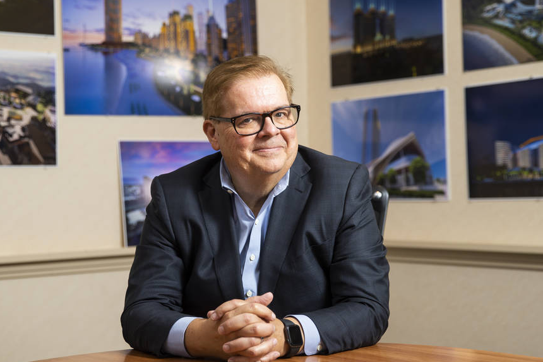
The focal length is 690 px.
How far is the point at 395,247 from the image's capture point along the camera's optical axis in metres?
3.84

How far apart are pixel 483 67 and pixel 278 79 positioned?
186 cm

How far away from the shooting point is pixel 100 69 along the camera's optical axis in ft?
11.9

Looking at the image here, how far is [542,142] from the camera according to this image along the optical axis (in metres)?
3.30

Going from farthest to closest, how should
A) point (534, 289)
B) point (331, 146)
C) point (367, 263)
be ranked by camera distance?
point (331, 146) > point (534, 289) > point (367, 263)

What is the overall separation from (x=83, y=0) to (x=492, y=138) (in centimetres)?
222

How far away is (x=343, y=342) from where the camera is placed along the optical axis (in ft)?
5.62

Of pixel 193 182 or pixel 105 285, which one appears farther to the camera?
pixel 105 285

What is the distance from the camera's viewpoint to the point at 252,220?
6.63 ft

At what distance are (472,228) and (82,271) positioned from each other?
201cm

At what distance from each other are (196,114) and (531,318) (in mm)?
2049

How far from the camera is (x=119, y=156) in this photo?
145 inches

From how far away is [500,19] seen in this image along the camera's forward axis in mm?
3428

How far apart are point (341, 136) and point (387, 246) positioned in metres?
0.72

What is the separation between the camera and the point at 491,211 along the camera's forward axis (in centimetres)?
349

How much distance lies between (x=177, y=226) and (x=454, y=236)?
6.78 ft

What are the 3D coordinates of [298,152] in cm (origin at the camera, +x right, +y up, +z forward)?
(9, 9, 221)

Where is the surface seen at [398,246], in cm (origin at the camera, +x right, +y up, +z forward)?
(69, -35, 381)

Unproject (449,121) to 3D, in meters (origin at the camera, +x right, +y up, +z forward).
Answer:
(0.93, 0.31, 3.65)

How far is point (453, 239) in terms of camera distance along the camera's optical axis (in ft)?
12.0

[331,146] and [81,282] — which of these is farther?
[331,146]

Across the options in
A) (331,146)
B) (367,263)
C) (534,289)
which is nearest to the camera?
(367,263)

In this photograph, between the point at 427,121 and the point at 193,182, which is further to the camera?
the point at 427,121
